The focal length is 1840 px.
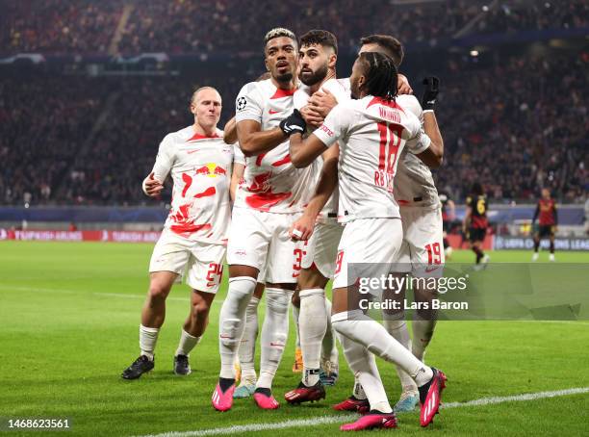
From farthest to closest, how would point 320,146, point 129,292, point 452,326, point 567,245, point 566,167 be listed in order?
point 566,167 → point 567,245 → point 129,292 → point 452,326 → point 320,146

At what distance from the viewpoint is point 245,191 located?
13.3 m

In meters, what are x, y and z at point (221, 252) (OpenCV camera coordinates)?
(-0.63, 0.30, 15.89)

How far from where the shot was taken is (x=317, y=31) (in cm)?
1266

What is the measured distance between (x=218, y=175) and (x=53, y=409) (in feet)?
14.8

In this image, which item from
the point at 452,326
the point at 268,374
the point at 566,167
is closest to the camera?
the point at 268,374

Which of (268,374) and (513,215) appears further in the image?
(513,215)

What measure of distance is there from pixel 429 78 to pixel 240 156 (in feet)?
11.4

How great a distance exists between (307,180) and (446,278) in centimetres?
281

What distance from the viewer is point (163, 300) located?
15.7 m

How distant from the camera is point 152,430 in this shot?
10.8m

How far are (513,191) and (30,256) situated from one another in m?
24.6

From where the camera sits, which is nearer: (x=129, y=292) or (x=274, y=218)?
(x=274, y=218)

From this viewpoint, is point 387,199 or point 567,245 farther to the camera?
point 567,245

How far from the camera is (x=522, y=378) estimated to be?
14867mm

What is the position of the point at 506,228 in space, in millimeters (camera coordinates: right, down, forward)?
(7476, 356, 64812)

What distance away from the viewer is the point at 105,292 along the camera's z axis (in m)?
31.6

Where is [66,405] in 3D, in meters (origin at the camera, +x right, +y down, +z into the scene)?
(-1.54, 1.27, 12.48)

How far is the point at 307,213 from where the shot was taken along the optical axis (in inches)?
461

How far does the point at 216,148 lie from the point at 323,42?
3.77 m

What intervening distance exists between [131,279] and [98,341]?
17.7 metres

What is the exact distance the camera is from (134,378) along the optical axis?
14883 millimetres

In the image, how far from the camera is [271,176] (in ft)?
43.3
